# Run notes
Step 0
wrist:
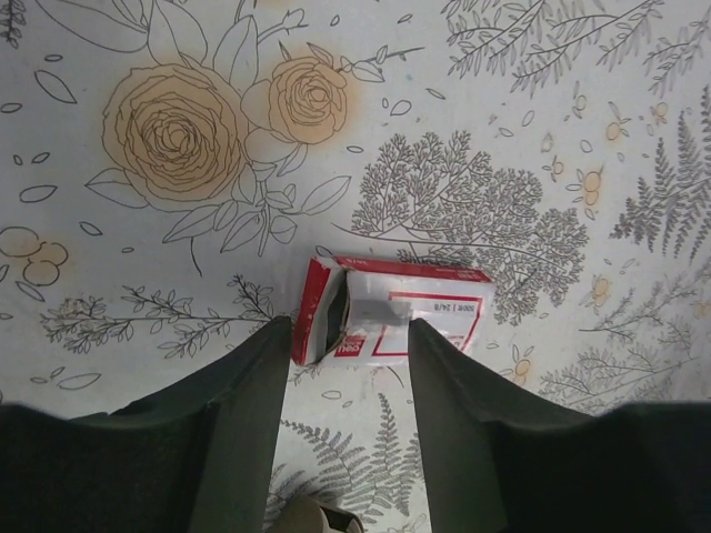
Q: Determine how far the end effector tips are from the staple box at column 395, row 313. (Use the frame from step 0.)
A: 1.8 cm
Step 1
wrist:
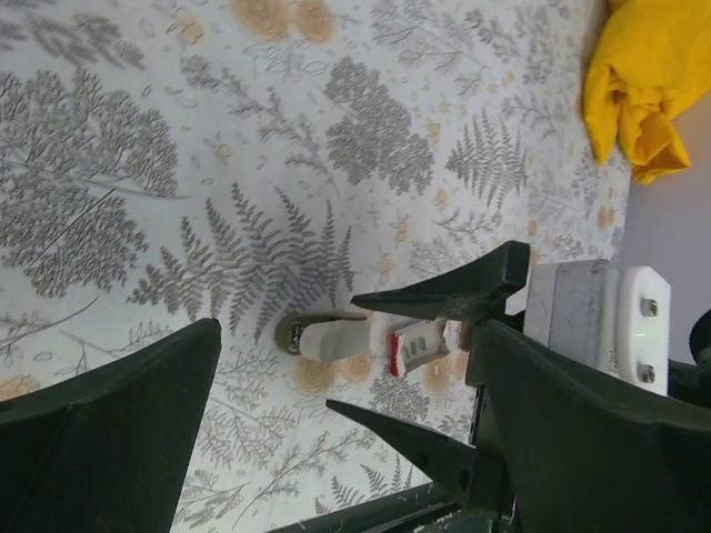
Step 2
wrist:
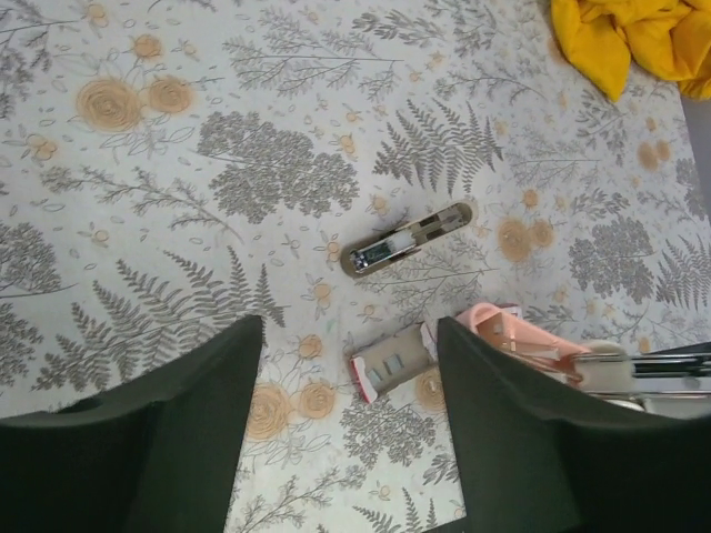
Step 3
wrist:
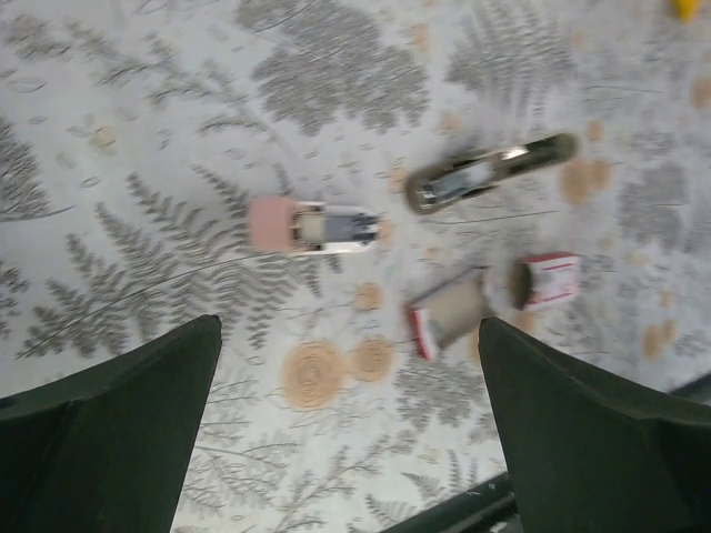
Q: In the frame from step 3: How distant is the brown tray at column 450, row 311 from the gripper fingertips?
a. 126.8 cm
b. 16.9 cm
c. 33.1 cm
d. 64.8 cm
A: b
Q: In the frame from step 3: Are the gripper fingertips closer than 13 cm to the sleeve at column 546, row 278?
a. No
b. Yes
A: a
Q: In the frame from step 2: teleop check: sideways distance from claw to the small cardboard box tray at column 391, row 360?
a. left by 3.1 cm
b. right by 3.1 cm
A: b
